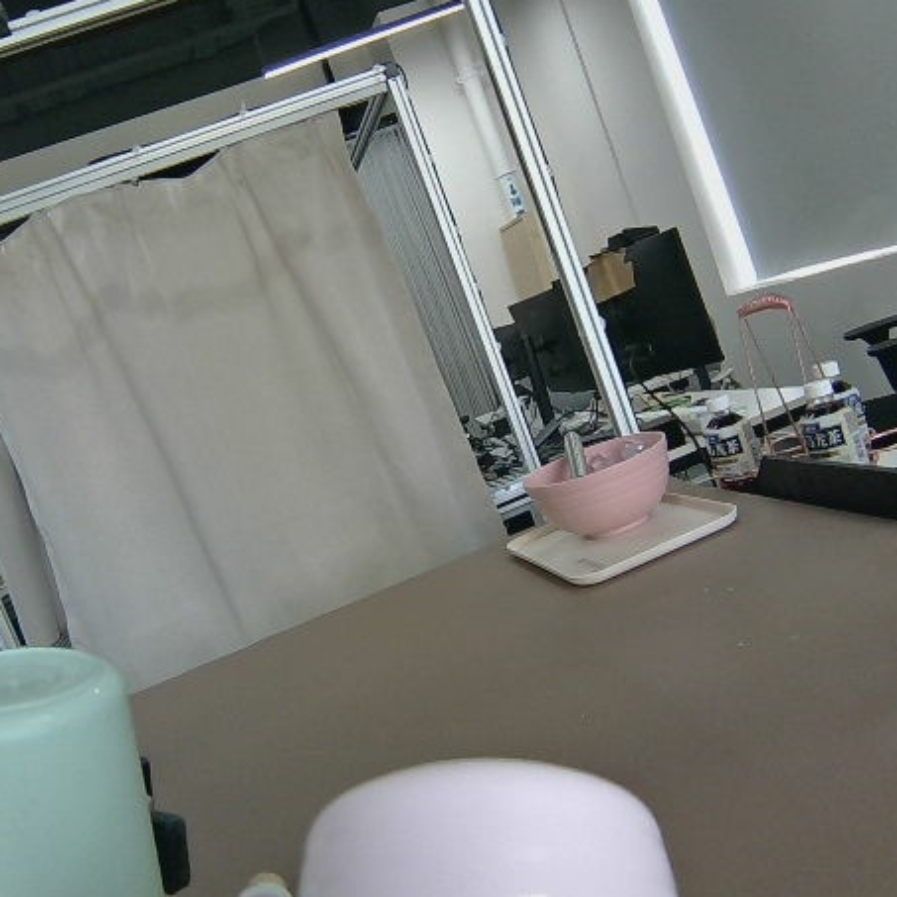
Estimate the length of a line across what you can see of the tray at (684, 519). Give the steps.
Physical span ≈ 25.4 cm
Opposite edges: (532, 563), (735, 512)
Span in the image = √((735 − 532)² + (563 − 512)²) = 209 px
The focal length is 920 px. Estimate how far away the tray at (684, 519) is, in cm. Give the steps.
Distance from the camera = focal length × physical span ÷ span in the image = 920 × 25.4 ÷ 209 = 111.8 cm
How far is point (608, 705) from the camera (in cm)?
73.2
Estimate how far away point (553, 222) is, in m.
1.374
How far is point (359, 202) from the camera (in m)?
1.959
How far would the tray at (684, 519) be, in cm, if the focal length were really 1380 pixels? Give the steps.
Distance from the camera = focal length × physical span ÷ span in the image = 1380 × 25.4 ÷ 209 = 167.7 cm
